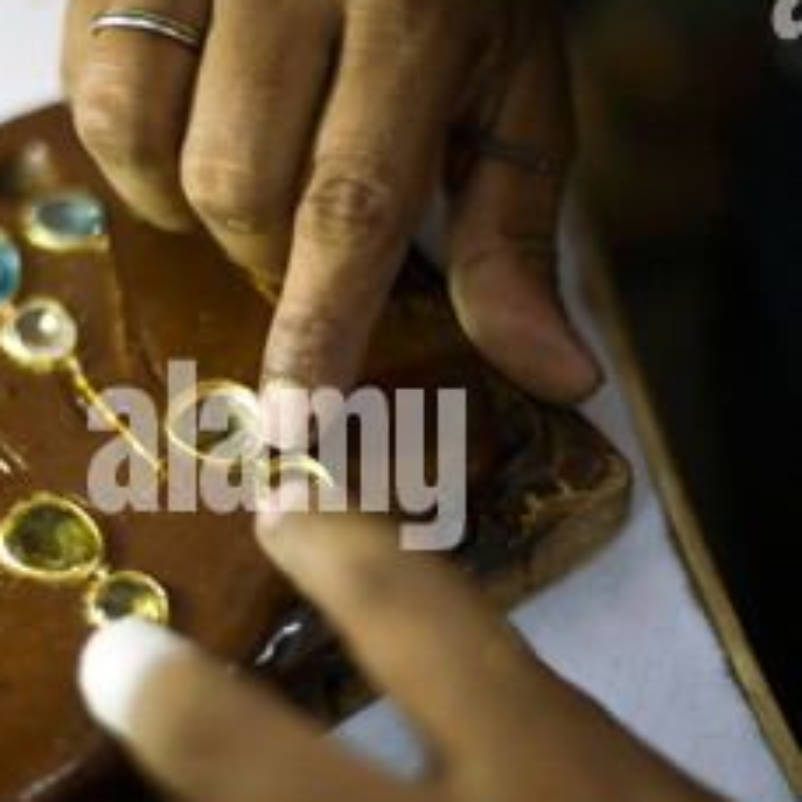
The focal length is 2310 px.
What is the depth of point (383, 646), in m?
0.333
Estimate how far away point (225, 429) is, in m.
0.400
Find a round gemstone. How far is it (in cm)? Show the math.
Position in the image: (50, 541)
Opposite edges: (1, 534), (103, 551)
Size in the image = √((103 - 1)² + (551 - 534)²) = 103 px
True size ≈ 1.7 cm
Distance = focal length × true size / size in the image = 2310 × 1.7 / 103 = 38.1 cm
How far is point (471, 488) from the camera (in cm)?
39.6
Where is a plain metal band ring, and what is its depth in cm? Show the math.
Position in the image: (148, 26)
Opposite edges: (99, 15), (201, 36)
Size in the image = √((201 - 99)² + (36 - 15)²) = 104 px
True size ≈ 1.8 cm
Distance = focal length × true size / size in the image = 2310 × 1.8 / 104 = 40.0 cm
